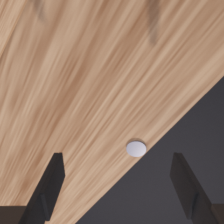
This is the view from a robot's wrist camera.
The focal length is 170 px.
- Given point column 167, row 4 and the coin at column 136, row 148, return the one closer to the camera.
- Point column 167, row 4, by the look of it.
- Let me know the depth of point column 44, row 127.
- The camera is 16.6 cm from point column 44, row 127.
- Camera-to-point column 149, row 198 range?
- 145.0 cm.
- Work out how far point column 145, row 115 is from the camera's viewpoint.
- The camera is 14.7 cm from point column 145, row 115.
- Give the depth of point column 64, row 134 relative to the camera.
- Estimated at 16.8 cm.
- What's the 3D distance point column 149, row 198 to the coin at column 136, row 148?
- About 150.0 cm apart.
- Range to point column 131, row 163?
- Its depth is about 17.5 cm.
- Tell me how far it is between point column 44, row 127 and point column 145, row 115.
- Close to 9.7 cm.
